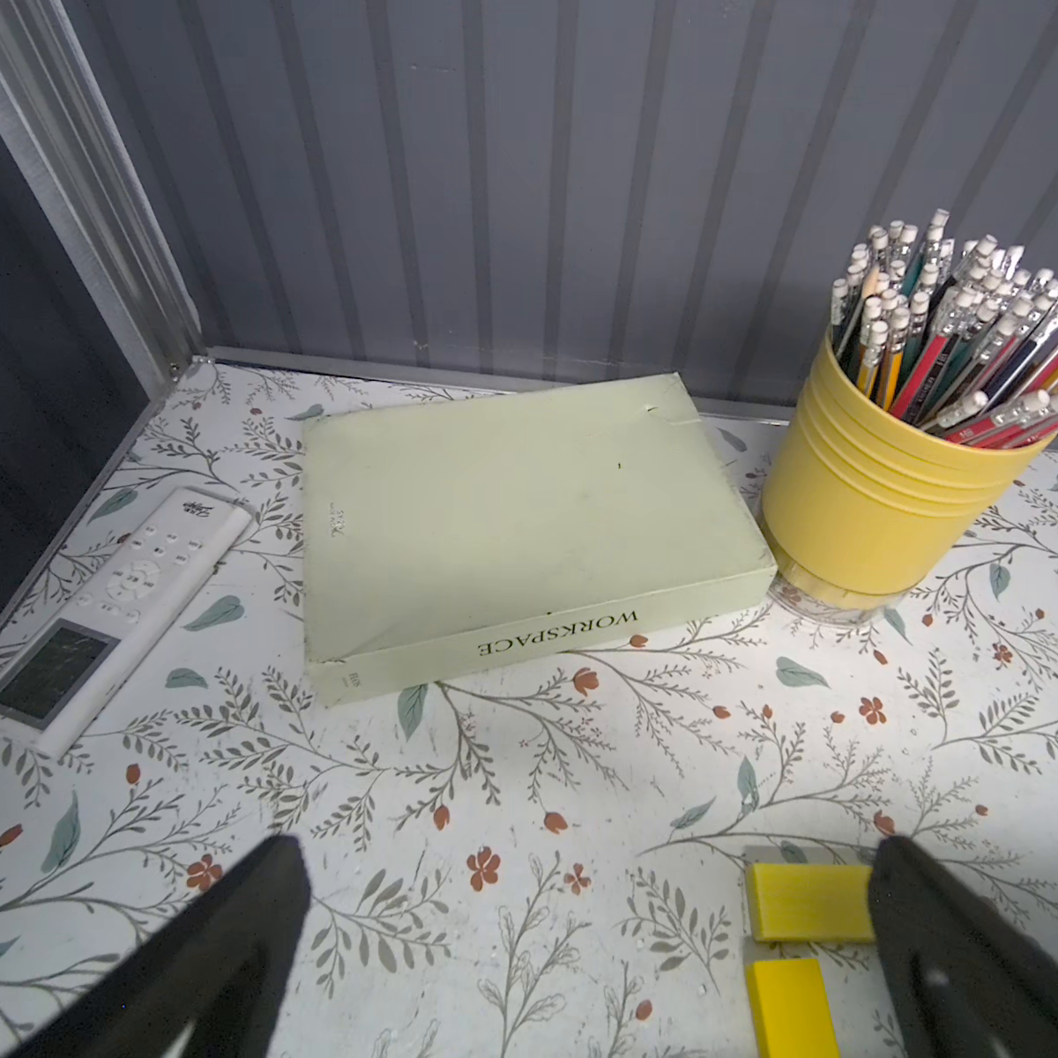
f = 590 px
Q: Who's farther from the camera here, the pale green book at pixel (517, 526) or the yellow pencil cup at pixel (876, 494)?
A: The pale green book
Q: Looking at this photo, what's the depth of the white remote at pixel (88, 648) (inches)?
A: 12.4 inches
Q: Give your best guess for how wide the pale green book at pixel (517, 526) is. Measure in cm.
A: 17.5 centimeters
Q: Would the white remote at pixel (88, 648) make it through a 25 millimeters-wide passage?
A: No
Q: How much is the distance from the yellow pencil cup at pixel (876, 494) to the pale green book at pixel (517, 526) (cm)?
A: 19.7 centimeters
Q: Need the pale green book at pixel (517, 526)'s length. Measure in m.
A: 0.265 meters
